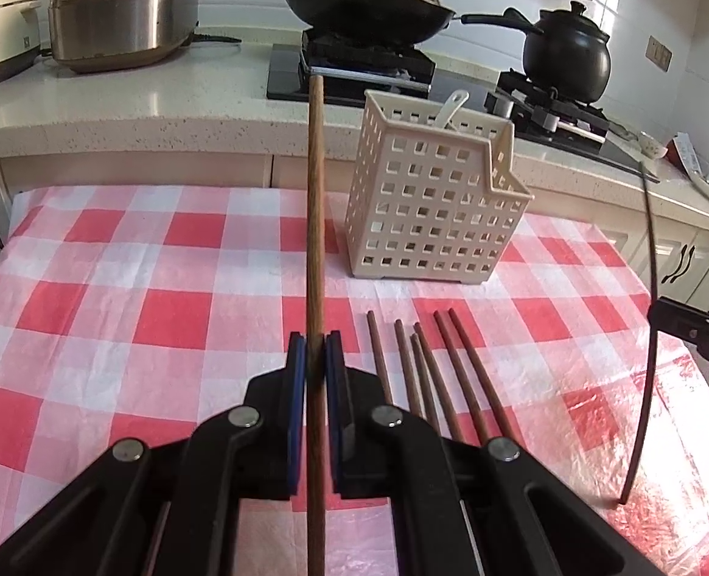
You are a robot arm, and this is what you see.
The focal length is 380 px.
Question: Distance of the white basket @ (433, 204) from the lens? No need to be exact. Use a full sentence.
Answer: The camera is separated from the white basket @ (433, 204) by 29 centimetres.

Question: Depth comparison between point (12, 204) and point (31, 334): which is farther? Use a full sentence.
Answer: Measured from the camera, the farther of point (12, 204) and point (31, 334) is point (12, 204).

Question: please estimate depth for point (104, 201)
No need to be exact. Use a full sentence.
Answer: The estimated depth of point (104, 201) from the camera is 35 centimetres.

